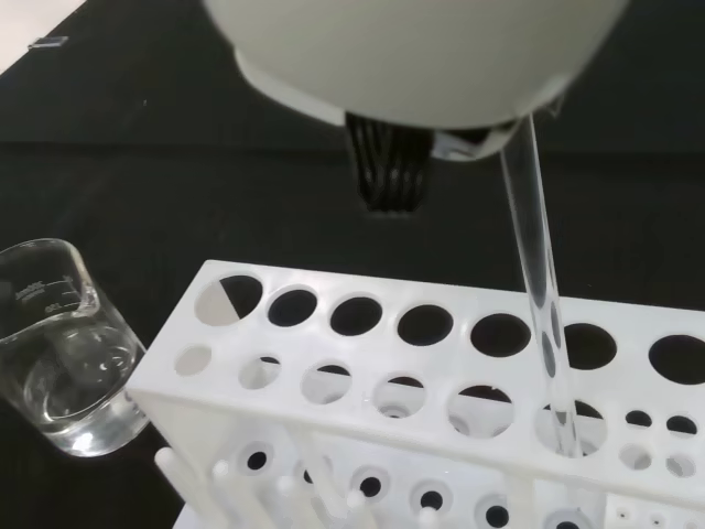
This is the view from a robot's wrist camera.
Q: Let me know the depth of the spot at pixel (316, 359).
A: 25.6 cm
Q: Work out whether the spot at pixel (590, 280) or the spot at pixel (446, 483) is the more distant one.
A: The spot at pixel (590, 280)
Q: Depth-wise, which is further back, the spot at pixel (564, 508) or the spot at pixel (169, 65)?
A: The spot at pixel (169, 65)
Q: How far from the camera would you say the spot at pixel (551, 505) is?
A: 28.2 cm
Q: How far does the spot at pixel (192, 474) lie from the point of view of this shot?
A: 27.8 cm
